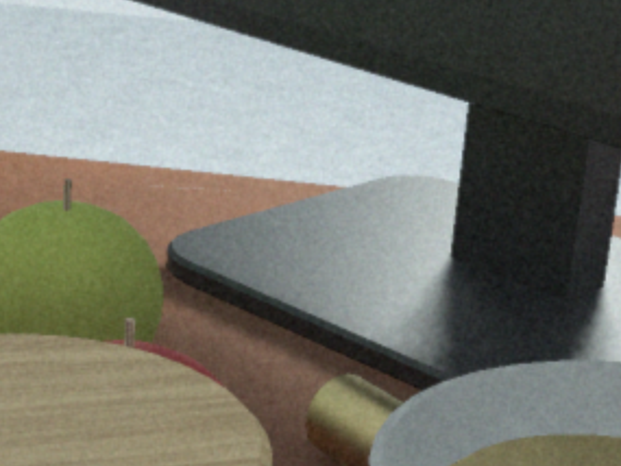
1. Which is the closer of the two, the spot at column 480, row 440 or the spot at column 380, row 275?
the spot at column 480, row 440
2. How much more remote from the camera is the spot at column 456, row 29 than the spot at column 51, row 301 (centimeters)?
approximately 12.0 cm
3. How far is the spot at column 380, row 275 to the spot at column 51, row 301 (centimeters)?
approximately 17.0 cm
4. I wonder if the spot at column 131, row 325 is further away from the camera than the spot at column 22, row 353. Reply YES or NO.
YES
